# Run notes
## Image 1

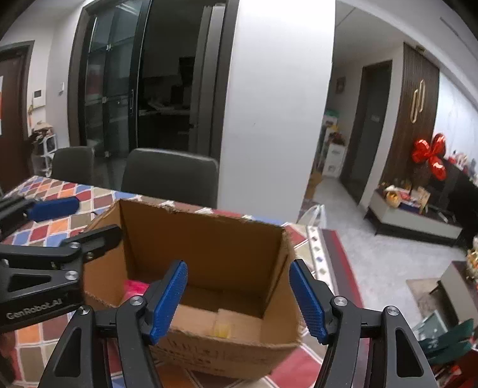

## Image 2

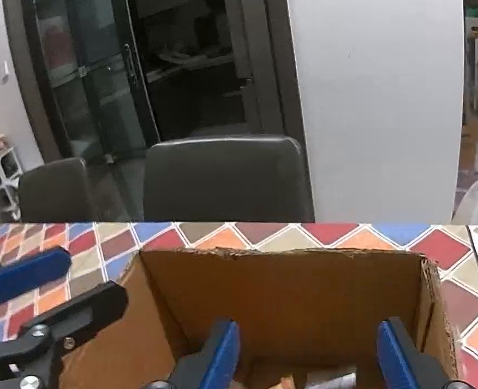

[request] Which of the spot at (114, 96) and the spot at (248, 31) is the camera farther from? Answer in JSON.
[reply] {"value": "spot at (114, 96)"}
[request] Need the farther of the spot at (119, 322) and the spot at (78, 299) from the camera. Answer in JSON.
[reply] {"value": "spot at (119, 322)"}
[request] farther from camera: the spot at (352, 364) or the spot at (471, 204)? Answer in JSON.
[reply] {"value": "spot at (471, 204)"}
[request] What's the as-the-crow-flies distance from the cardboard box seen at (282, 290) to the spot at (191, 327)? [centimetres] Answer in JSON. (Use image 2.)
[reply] {"value_cm": 11.7}
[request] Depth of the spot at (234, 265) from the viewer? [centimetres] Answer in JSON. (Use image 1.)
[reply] {"value_cm": 25.4}
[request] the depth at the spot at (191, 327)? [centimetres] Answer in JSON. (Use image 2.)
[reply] {"value_cm": 30.9}
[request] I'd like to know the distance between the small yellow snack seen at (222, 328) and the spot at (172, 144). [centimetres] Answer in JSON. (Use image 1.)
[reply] {"value_cm": 337.7}
